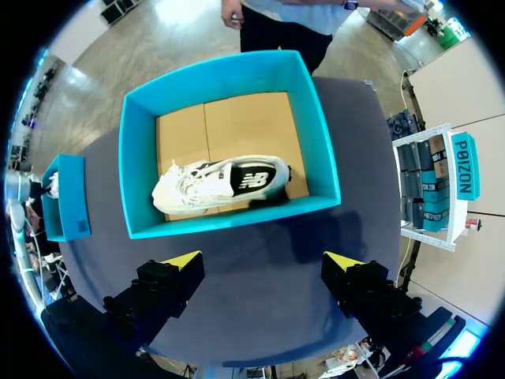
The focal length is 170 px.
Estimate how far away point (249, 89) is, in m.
0.34
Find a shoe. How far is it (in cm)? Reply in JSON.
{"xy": [200, 185], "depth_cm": 26.8}
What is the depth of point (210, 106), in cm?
35.5
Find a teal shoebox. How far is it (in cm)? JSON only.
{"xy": [258, 71], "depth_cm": 27.6}
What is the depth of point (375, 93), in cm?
37.8
